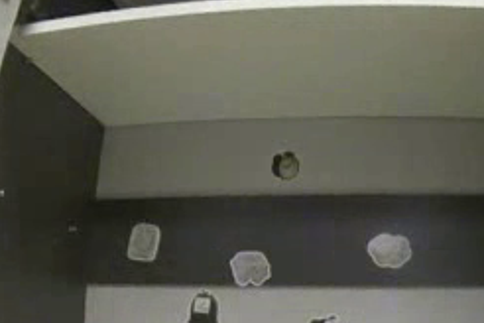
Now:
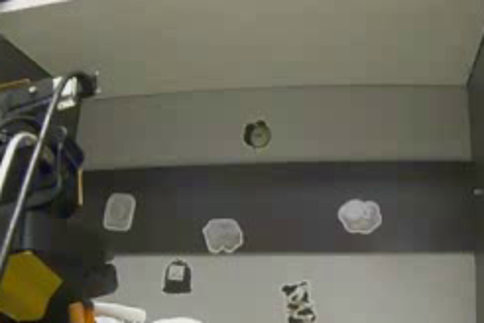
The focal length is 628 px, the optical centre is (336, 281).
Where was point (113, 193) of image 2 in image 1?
[138, 224]
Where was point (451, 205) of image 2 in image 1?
[480, 240]
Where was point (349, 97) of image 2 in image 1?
[379, 127]
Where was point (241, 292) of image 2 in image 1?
out of view
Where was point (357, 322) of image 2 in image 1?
out of view
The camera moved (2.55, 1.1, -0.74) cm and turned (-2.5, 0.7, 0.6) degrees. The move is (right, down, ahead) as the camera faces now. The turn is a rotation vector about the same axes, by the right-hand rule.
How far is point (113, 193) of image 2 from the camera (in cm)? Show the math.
In image 1: (138, 224)
Lens distortion: too large to triangulate
Depth by eye ≈ 75.3 cm
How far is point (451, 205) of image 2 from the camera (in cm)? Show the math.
In image 1: (480, 240)
Lens distortion: too large to triangulate
Depth by eye ≈ 74.3 cm
